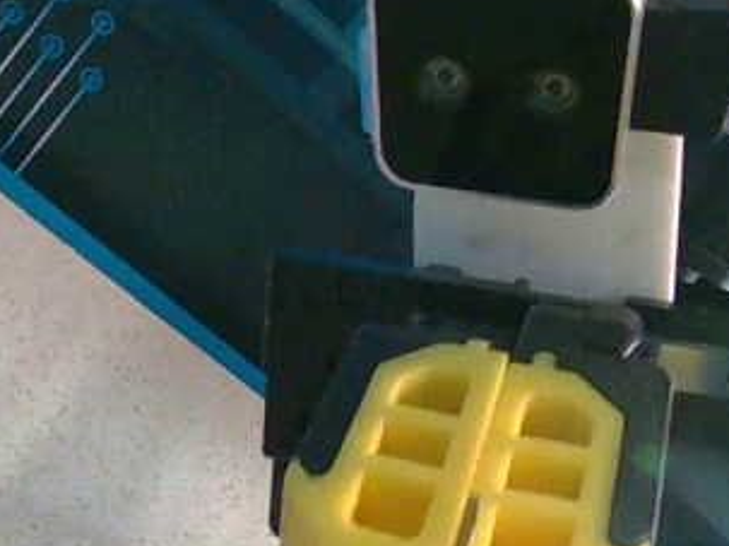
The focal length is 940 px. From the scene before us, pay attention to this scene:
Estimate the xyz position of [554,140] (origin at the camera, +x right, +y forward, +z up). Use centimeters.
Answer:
(3.2, 15.4, 2.2)

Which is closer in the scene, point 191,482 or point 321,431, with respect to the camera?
point 321,431

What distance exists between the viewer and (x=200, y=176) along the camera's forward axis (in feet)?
2.43

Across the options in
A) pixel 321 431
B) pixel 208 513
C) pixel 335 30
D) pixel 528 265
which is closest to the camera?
pixel 321 431

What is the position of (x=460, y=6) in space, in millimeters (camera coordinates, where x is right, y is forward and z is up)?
(15, 146, 42)

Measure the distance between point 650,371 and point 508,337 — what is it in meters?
0.03

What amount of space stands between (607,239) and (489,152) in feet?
0.10

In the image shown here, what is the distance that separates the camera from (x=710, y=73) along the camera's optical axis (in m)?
0.15

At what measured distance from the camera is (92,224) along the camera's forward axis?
29.75 inches

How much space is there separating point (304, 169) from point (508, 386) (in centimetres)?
60.3

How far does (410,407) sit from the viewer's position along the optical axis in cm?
13.9

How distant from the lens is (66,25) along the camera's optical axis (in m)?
0.71

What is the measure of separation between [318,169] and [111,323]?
19.7cm

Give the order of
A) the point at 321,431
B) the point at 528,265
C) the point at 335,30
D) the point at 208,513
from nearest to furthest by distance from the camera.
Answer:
the point at 321,431 → the point at 528,265 → the point at 208,513 → the point at 335,30

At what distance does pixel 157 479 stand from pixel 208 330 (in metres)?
0.23

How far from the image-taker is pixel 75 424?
1.745 ft

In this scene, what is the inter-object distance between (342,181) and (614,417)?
607 millimetres

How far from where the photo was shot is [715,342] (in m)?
0.17

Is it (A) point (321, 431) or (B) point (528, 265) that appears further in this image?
(B) point (528, 265)

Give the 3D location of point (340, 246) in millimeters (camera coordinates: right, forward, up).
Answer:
(-18, 750, 21)

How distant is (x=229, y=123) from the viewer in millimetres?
729

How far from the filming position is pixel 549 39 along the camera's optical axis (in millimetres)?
145

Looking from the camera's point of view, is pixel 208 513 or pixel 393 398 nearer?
pixel 393 398
